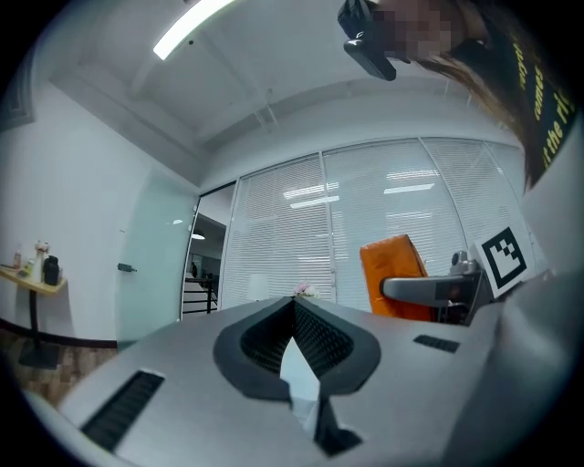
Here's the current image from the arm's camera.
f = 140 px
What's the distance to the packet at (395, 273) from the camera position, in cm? 13.9cm
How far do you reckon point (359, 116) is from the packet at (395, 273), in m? 2.136m
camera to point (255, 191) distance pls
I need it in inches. 63.0in
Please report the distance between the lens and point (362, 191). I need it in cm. 110.7cm
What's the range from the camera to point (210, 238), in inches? 157.4in
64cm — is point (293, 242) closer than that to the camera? no
